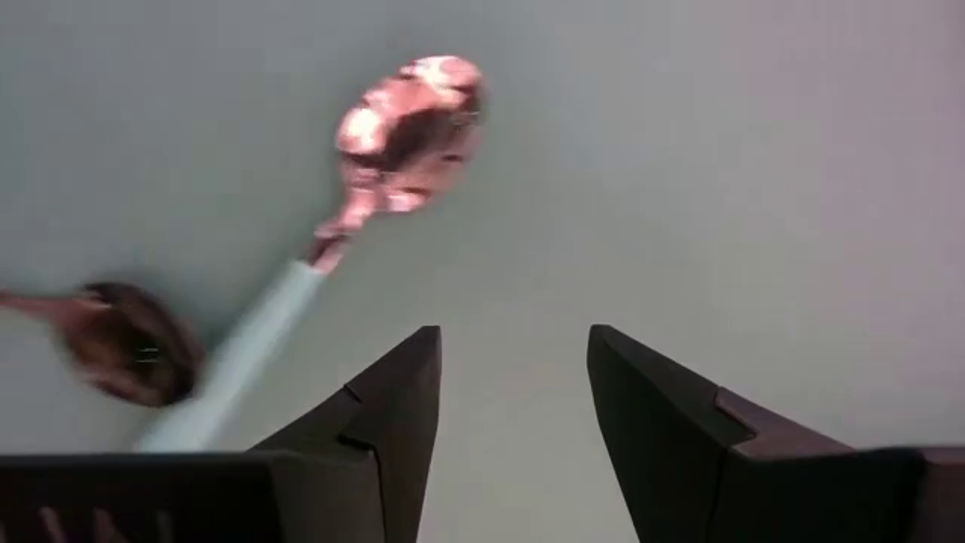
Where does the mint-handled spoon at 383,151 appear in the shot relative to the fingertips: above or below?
The mint-handled spoon at 383,151 appears above the fingertips in the shot.

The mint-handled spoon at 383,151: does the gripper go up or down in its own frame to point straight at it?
It's up.

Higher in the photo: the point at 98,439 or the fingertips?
The fingertips are higher in the photo.

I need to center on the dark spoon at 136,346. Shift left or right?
Left!

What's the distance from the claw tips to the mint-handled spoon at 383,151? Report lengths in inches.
The gap is 3.5 in.

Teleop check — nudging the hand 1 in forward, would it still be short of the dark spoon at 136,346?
yes

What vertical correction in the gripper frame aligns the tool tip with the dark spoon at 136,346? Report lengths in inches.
Move 1.0 in down.

